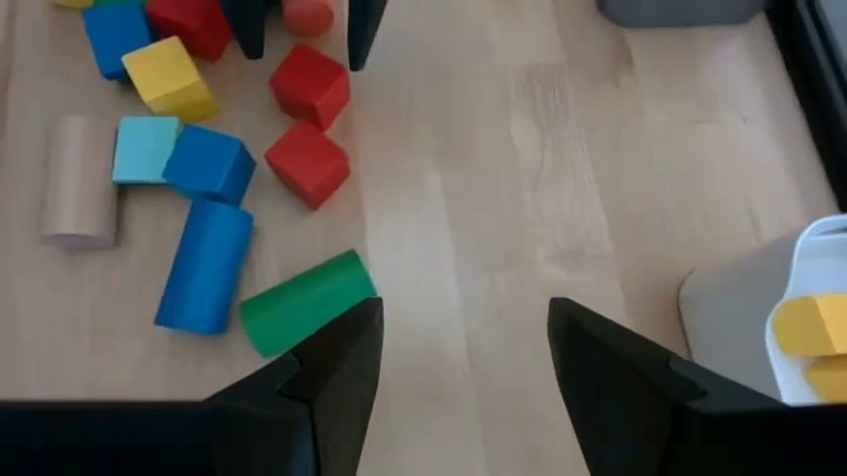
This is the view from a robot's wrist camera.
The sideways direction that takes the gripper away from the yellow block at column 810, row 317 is left.
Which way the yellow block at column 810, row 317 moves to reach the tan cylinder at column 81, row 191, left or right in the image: left.
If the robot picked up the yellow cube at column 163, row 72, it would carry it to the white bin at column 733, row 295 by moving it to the right in the frame.
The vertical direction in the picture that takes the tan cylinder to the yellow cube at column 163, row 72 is up.
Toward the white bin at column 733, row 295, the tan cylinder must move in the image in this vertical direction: down.
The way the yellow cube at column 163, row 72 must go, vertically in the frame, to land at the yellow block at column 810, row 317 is down.
